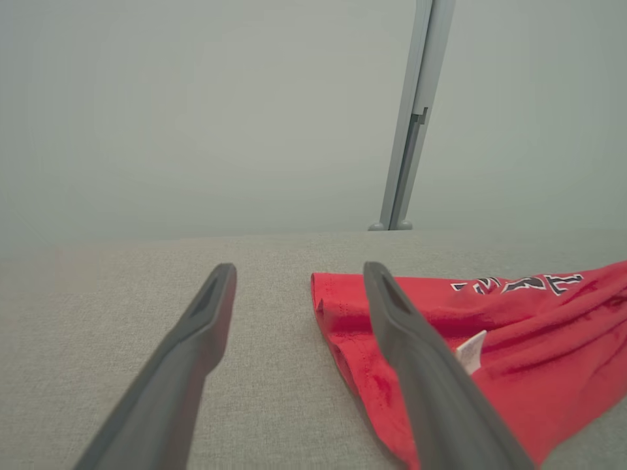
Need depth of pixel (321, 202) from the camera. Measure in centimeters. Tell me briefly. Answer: Maybe 73.9 cm.
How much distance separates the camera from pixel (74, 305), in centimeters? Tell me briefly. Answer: Looks like 28.7 cm.
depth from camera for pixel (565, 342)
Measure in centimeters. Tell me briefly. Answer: Pixel (565, 342) sits about 21.8 cm away.
